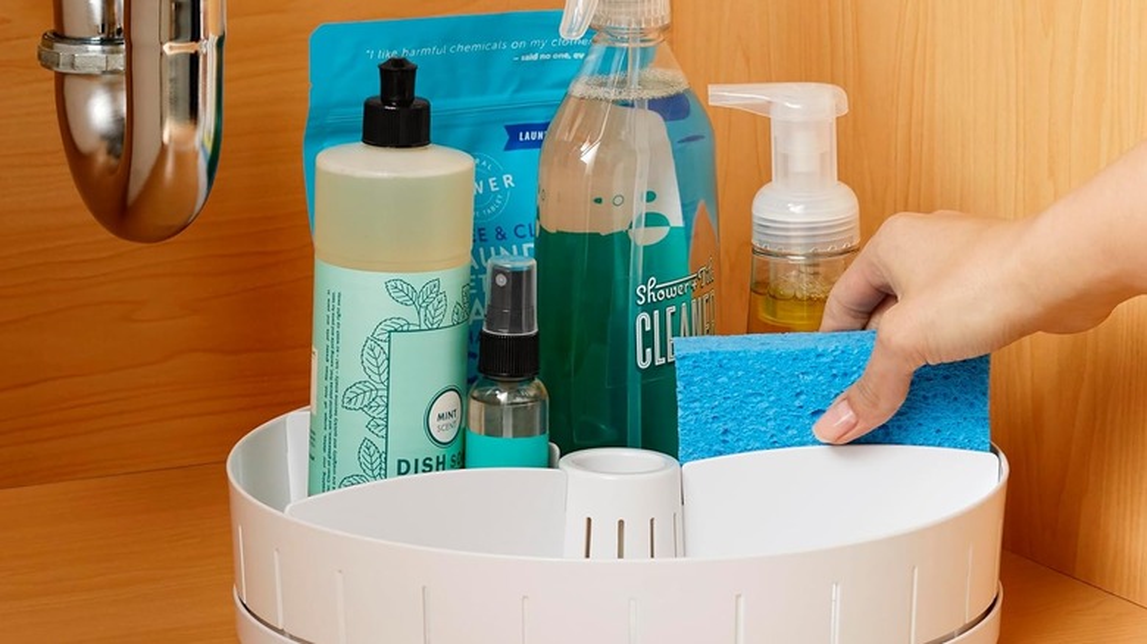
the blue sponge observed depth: 90.0 centimeters
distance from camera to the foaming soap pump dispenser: 94.8 centimeters
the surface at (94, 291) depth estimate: 109.8 centimeters
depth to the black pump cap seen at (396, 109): 91.0 centimeters
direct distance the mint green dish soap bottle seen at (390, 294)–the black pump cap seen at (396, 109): 7.6 centimeters
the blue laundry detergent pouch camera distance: 102.0 centimeters
